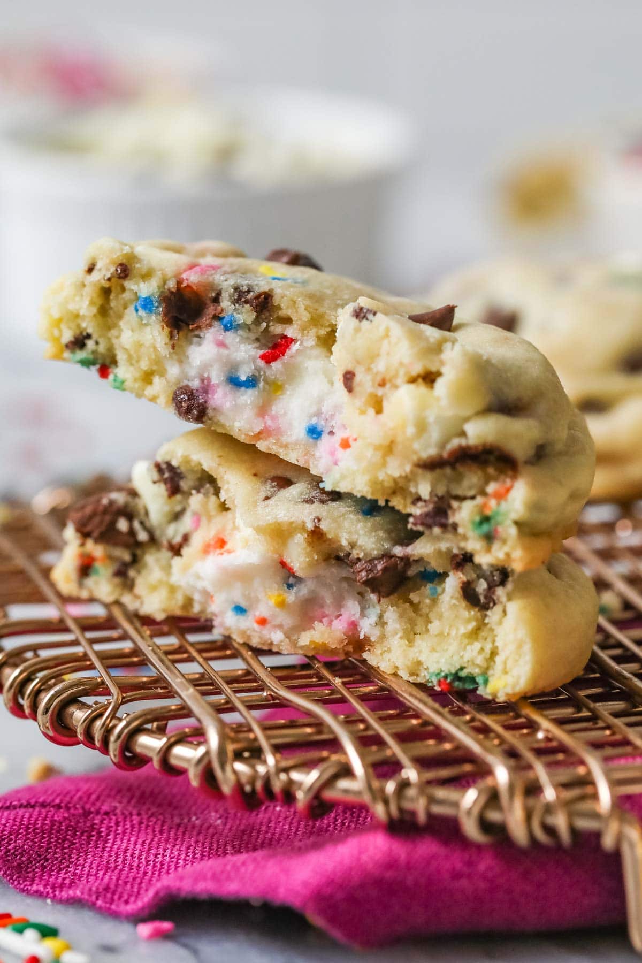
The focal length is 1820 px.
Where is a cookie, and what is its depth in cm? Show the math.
Location: (342, 386)
Endpoints: (65, 279), (588, 490)
Size in the image = √((588 − 65)² + (490 − 279)²) = 564 px
Actual size ≈ 8.4 cm
Depth = focal length × actual size ÷ size in the image = 1820 × 8.4 ÷ 564 = 27.1 cm
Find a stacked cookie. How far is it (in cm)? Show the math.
Location: (331, 467)
Endpoints: (46, 313), (593, 610)
Size in the image = √((593 − 46)² + (610 − 313)²) = 622 px
Actual size ≈ 9.4 cm
Depth = focal length × actual size ÷ size in the image = 1820 × 9.4 ÷ 622 = 27.5 cm
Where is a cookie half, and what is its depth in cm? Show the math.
Location: (319, 571)
Endpoints: (72, 510), (588, 644)
Size in the image = √((588 − 72)² + (644 − 510)²) = 533 px
Actual size ≈ 8.2 cm
Depth = focal length × actual size ÷ size in the image = 1820 × 8.2 ÷ 533 = 28.0 cm
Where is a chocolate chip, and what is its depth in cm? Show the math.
Location: (472, 457)
Endpoints: (417, 462), (515, 458)
Size in the image = √((515 − 417)² + (462 − 458)²) = 98 px
Actual size ≈ 1.4 cm
Depth = focal length × actual size ÷ size in the image = 1820 × 1.4 ÷ 98 = 26.0 cm
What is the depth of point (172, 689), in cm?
25.8
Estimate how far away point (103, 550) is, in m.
0.301
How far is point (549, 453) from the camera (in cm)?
26.3
